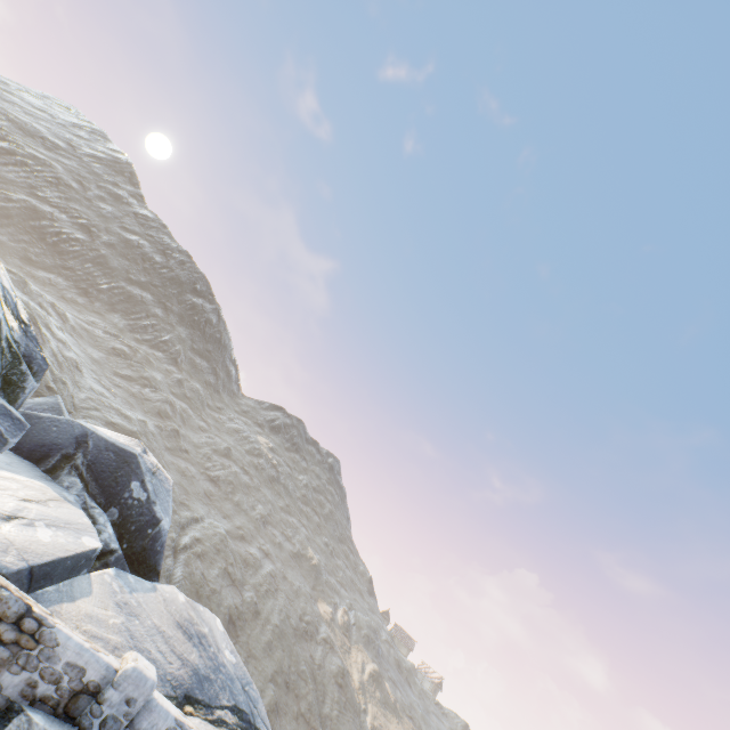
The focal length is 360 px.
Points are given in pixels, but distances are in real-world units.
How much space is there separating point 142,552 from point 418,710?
62640 millimetres

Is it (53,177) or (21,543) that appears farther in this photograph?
(53,177)

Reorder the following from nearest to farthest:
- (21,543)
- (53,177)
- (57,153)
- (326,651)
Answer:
(21,543)
(326,651)
(53,177)
(57,153)

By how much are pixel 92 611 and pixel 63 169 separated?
306 ft

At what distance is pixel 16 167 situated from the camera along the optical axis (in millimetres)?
61781

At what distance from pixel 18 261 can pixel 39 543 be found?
6527 cm

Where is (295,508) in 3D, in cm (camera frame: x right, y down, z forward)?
(-1464, 3037, 7744)

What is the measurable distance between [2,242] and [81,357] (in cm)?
2805

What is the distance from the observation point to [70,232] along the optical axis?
64.6 metres

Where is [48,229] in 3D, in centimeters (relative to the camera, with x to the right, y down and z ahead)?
(-5279, -2254, 6088)

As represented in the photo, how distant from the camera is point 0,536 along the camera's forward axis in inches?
322

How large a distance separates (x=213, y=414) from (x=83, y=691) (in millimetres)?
74117

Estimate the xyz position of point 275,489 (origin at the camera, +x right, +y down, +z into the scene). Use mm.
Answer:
(-17800, 24830, 72562)

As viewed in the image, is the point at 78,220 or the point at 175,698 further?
the point at 78,220

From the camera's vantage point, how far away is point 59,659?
610 cm

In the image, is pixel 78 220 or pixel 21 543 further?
pixel 78 220

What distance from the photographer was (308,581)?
56.4 metres

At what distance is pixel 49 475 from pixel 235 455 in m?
55.4

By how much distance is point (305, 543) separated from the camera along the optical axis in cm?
6456

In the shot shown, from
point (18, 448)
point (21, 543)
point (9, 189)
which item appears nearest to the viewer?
point (21, 543)

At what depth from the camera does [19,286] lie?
38.6 metres

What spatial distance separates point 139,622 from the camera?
10.3 meters

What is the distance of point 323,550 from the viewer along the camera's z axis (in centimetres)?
7444
